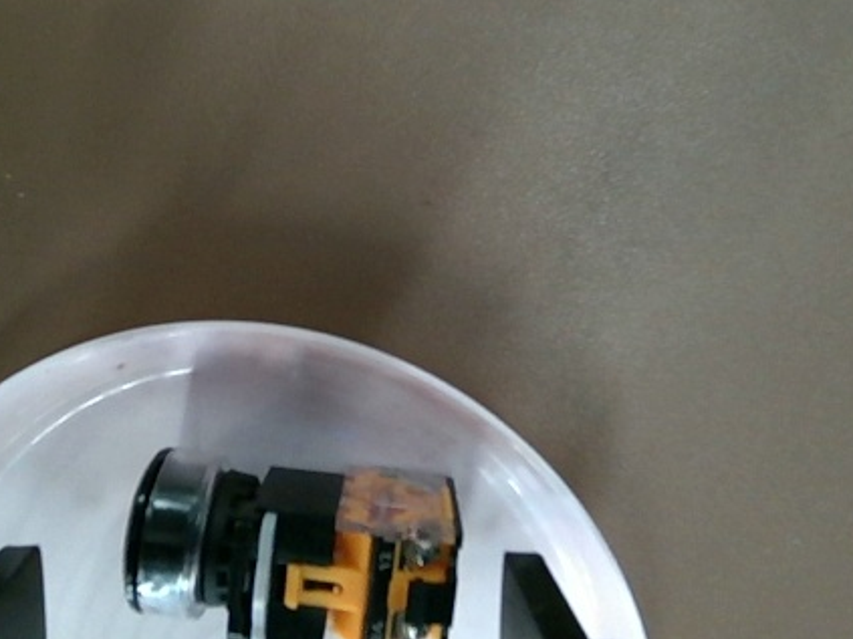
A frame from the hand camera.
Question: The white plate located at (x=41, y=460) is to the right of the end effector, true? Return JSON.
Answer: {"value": false}

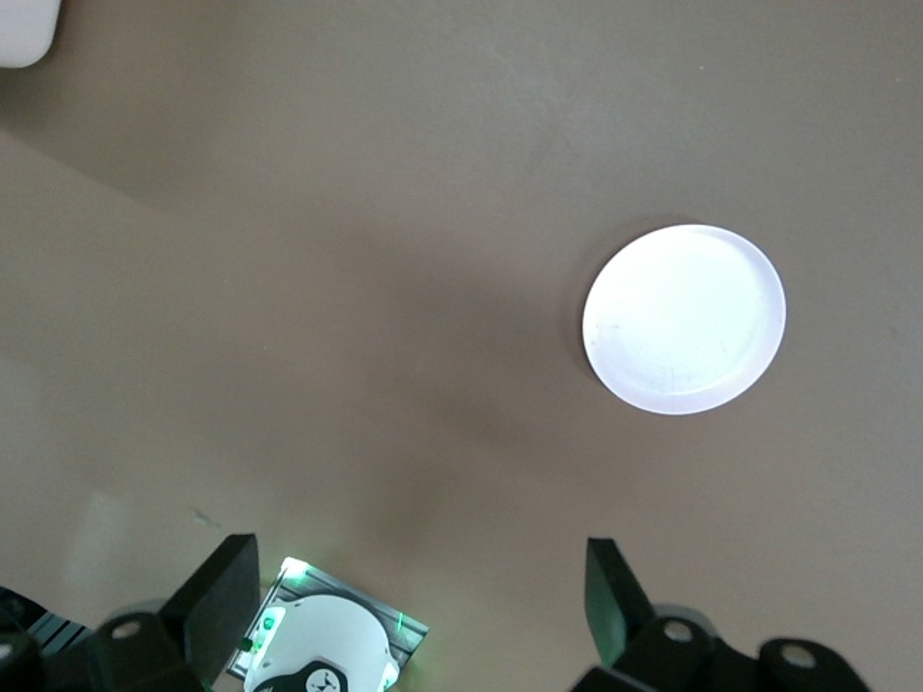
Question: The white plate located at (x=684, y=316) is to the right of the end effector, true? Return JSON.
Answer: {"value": true}

